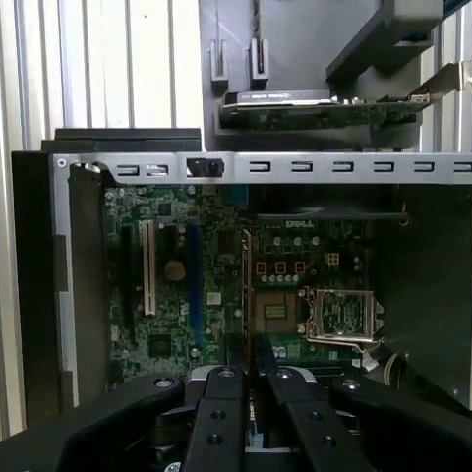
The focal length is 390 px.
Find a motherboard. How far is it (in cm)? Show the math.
Position in the image: (202, 270)
Edge pixels: (109, 285), (368, 278)
Size in pixels = sqrt((368 - 109)^2 + (285 - 278)^2) = 259 px
Physical size ≈ 24.5 cm
Distance = focal length * physical size / size in pixels = 390 * 24.5 / 259 = 36.9 cm
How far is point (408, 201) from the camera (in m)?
0.303
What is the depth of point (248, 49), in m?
0.355
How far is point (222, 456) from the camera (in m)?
0.077
